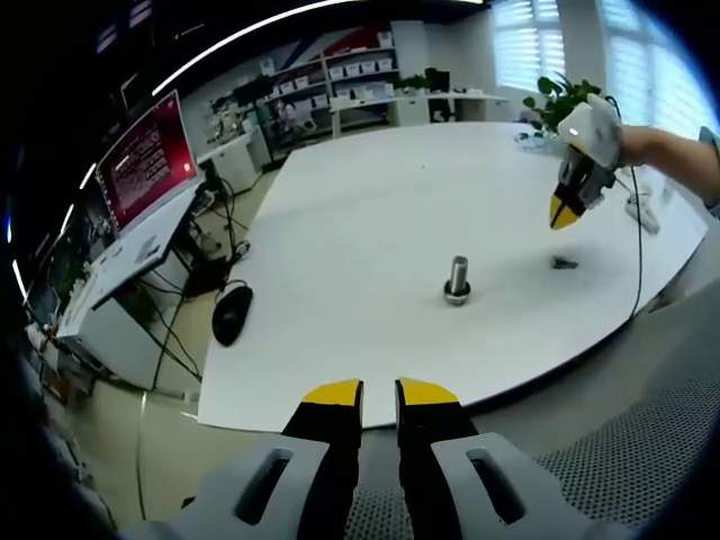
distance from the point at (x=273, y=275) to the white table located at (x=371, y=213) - 9.4 in.
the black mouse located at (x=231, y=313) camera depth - 13.1 in.
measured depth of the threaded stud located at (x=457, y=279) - 11.2 in.
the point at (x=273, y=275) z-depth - 16.5 in.
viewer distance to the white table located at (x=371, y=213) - 19.6 in.
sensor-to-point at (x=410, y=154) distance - 28.7 in.
